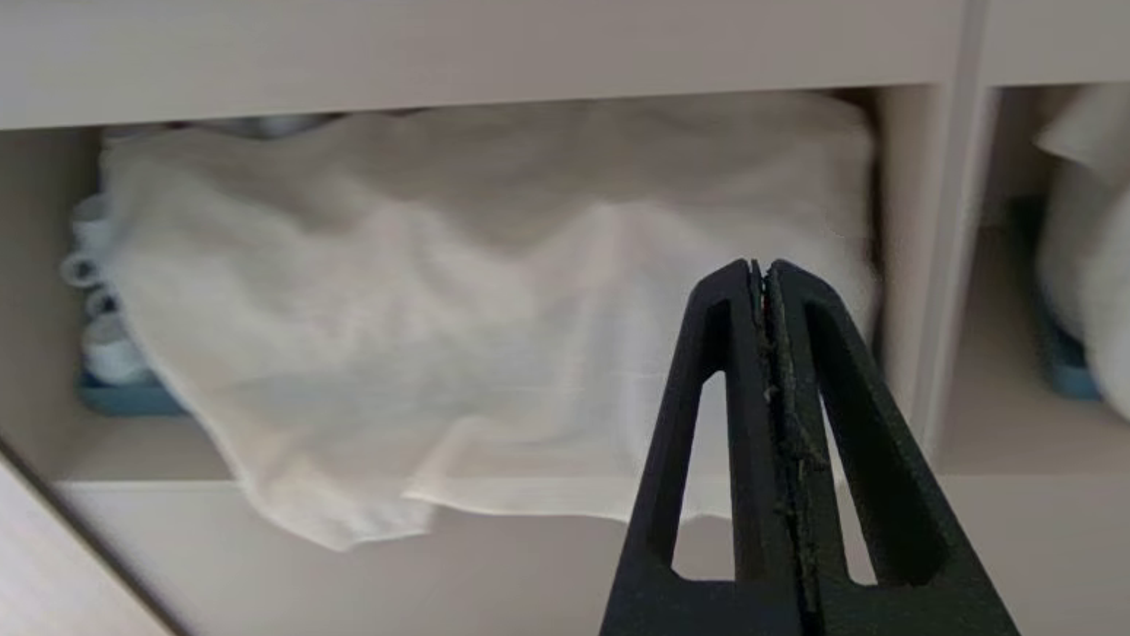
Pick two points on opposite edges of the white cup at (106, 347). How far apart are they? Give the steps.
Actual size ≈ 7.2 cm
Edges: (91, 321), (128, 384)
Size in pixels = √((128 − 91)² + (384 − 321)²) = 73 px
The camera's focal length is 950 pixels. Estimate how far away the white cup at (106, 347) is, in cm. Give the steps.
Distance from the camera = focal length × actual size / size in pixels = 950 × 7.2 / 73 = 93.7 cm
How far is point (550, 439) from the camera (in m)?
0.86
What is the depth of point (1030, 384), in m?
0.90
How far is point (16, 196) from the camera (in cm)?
88.4
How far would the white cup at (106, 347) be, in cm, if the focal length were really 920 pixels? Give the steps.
Distance from the camera = focal length × actual size / size in pixels = 920 × 7.2 / 73 = 90.7 cm
